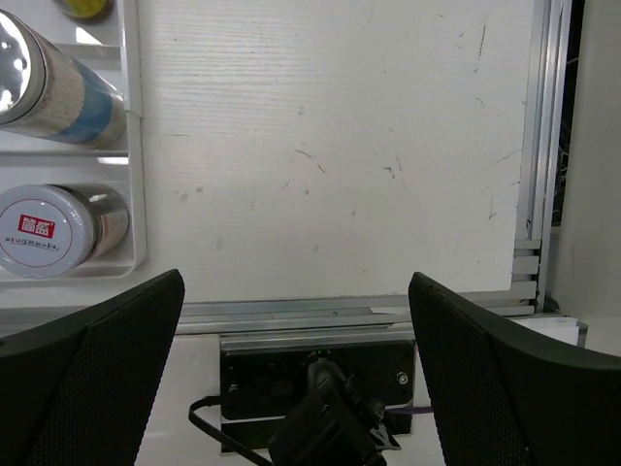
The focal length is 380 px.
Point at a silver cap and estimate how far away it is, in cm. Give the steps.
Location: (22, 68)
Edges: (22, 23), (22, 116)
Size in pixels = 116 − 23 = 93 px
True size ≈ 4.3 cm
Depth = focal length × true size ÷ size in pixels = 380 × 4.3 ÷ 93 = 17.6 cm
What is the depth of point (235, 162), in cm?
35.0
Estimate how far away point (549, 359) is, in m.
0.068
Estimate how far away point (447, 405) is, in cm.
10.8
